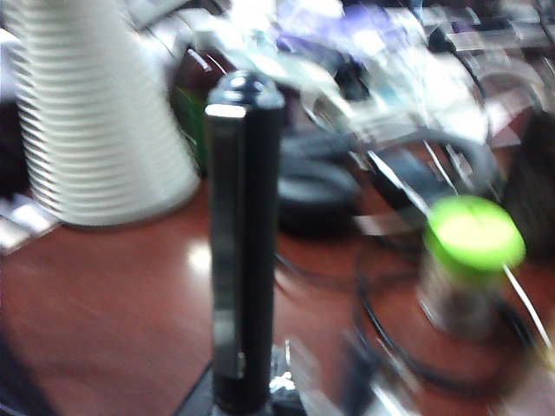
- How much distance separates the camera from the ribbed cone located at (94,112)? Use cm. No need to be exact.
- The camera is 36cm from the ribbed cone located at (94,112).
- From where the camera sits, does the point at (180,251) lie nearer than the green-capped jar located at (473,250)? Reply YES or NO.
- NO
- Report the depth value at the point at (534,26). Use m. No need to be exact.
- I'd estimate 0.87m.
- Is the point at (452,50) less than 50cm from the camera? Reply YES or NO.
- NO
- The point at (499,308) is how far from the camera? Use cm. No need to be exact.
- Roughly 29cm.
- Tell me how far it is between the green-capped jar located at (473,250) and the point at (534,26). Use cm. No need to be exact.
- ~88cm
